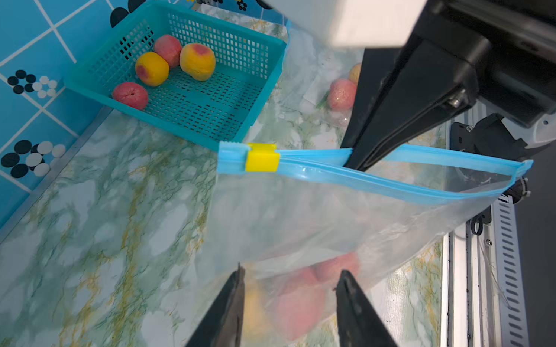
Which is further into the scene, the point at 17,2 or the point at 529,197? The point at 529,197
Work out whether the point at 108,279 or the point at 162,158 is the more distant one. The point at 162,158
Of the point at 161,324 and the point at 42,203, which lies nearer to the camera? The point at 161,324
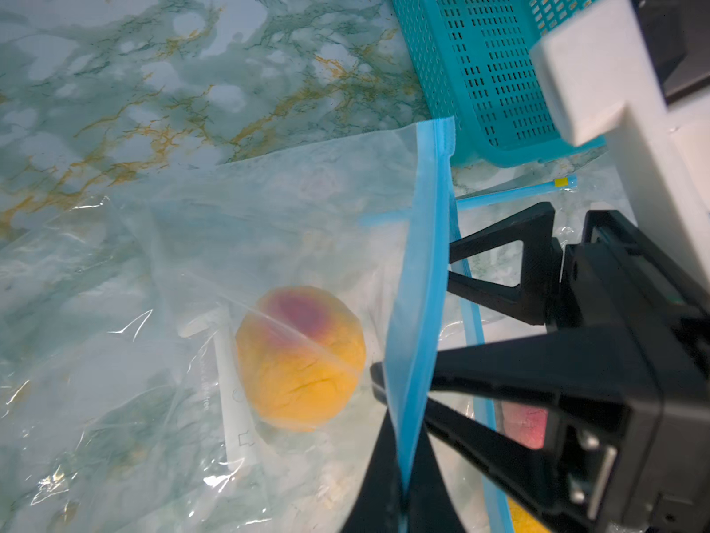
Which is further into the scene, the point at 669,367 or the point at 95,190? The point at 95,190
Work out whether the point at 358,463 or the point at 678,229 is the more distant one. The point at 358,463
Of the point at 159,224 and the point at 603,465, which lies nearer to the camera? The point at 603,465
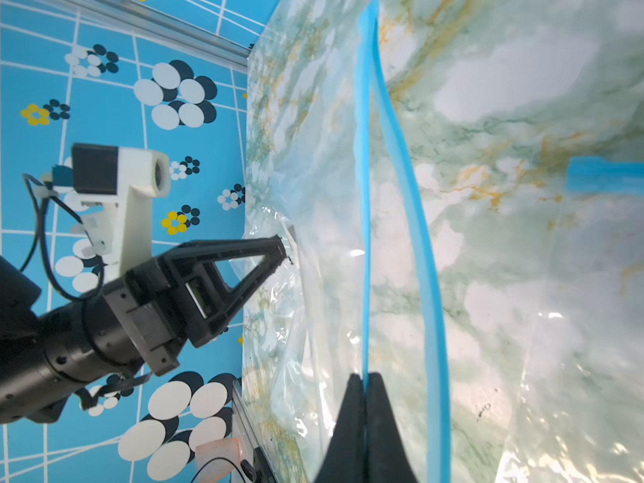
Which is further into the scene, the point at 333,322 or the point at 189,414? The point at 189,414
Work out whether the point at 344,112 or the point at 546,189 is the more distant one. The point at 344,112
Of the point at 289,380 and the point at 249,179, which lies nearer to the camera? The point at 289,380
